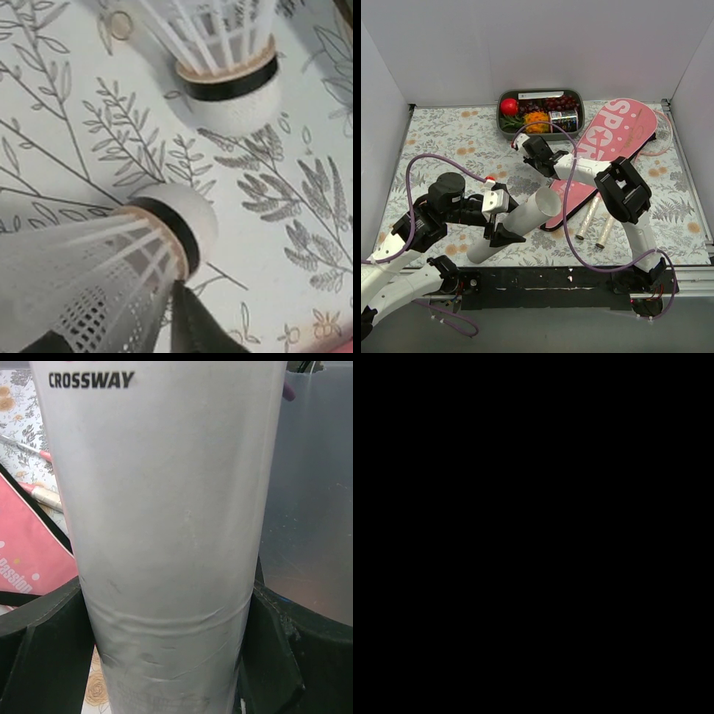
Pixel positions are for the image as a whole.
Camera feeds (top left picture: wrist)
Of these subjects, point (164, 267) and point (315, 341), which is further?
point (315, 341)

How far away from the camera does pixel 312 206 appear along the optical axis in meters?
0.205

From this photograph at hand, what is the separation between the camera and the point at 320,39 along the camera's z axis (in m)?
0.198

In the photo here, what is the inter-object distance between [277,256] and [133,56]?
0.085 meters

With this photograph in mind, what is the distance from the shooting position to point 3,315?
15.1 cm

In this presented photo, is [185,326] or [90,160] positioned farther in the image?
[90,160]

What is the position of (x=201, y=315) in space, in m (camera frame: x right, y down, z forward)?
(0.005, 0.029, 0.121)

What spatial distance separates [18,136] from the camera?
14.9cm

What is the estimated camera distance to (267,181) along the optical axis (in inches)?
7.62

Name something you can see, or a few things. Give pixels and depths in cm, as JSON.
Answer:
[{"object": "white shuttlecock", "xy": [82, 271], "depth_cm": 13.0}]

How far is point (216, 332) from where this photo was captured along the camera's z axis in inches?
4.31

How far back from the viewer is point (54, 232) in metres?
0.142

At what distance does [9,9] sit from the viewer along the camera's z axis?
0.144 metres

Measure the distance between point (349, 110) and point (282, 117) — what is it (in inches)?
1.19

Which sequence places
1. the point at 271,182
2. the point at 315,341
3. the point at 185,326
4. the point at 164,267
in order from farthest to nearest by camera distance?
the point at 315,341
the point at 271,182
the point at 164,267
the point at 185,326

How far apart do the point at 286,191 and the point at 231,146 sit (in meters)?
0.028

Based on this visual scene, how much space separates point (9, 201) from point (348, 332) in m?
0.142

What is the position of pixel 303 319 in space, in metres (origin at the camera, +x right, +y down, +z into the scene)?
(0.046, 0.052, 0.210)
